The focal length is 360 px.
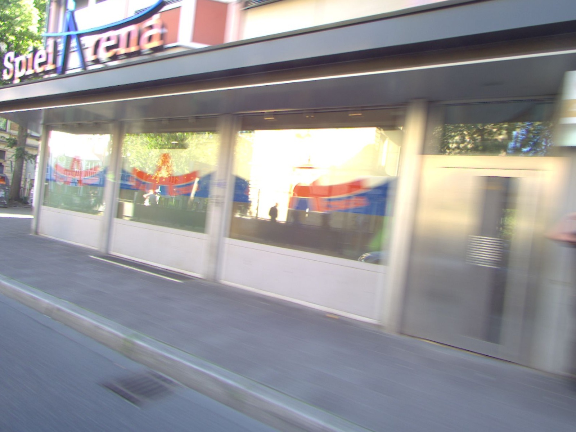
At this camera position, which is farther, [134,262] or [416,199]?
[134,262]

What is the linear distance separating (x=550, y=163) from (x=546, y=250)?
3.04ft

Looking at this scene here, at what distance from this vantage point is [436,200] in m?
4.53

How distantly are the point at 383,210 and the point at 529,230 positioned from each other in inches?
66.9

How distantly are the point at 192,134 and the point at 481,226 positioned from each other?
251 inches

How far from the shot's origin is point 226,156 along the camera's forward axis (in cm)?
639

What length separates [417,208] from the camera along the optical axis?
15.2 feet

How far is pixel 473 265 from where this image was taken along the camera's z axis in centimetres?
424

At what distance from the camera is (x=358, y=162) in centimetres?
515

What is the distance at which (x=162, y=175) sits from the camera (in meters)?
7.32

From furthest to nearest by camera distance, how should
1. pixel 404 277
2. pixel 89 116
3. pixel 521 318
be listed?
pixel 89 116 > pixel 404 277 > pixel 521 318

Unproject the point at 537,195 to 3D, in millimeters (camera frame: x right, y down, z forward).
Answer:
(2788, -218, 3961)

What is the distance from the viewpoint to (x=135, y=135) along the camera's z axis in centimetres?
936

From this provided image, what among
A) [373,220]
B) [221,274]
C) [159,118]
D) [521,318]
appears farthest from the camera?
[159,118]

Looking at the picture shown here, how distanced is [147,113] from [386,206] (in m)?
5.03

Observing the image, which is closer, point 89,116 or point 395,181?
point 395,181

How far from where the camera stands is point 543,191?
12.9ft

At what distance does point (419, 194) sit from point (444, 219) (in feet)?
1.43

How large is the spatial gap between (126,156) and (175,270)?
301 centimetres

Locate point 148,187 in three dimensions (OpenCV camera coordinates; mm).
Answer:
(-2938, -585, 7555)

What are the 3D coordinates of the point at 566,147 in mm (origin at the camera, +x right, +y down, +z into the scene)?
(3039, -713, 3875)

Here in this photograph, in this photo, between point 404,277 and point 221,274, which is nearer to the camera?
point 404,277

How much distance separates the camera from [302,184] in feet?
18.7
